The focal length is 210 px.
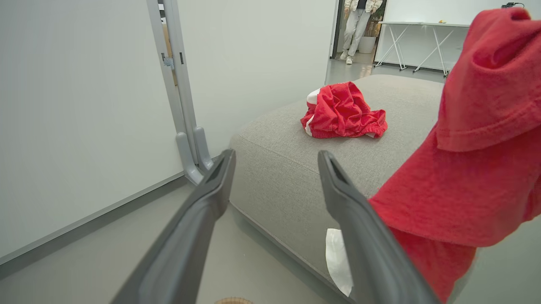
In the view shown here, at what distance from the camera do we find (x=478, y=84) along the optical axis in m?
0.137

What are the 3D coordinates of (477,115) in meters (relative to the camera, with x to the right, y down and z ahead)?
(0.150, -0.022, 0.144)

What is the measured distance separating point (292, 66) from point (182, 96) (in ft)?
1.986

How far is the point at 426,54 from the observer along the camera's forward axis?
10.139 feet

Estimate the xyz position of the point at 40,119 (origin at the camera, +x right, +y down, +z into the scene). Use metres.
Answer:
(-0.540, -0.062, 0.456)

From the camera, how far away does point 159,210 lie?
0.716 metres

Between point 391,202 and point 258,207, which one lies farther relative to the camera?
point 258,207

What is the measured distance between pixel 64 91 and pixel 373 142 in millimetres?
724

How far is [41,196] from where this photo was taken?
0.498 meters

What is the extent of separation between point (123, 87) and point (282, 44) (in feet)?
2.268

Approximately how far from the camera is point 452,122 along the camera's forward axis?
0.162 meters

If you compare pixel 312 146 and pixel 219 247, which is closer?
pixel 312 146

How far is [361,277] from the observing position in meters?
0.063

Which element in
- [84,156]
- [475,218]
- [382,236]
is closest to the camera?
[382,236]

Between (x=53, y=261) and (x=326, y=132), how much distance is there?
0.822 m

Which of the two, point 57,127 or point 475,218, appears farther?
point 57,127

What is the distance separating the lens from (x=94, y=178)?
1.910 feet

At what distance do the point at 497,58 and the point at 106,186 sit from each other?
0.832 metres

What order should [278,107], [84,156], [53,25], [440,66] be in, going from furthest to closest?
[440,66] > [278,107] > [84,156] > [53,25]

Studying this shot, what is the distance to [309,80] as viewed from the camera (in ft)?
4.045

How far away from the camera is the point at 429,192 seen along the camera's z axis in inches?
7.47

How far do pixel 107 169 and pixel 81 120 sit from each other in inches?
6.23

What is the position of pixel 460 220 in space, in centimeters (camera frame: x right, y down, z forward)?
(16.7, 6.6, 17.4)
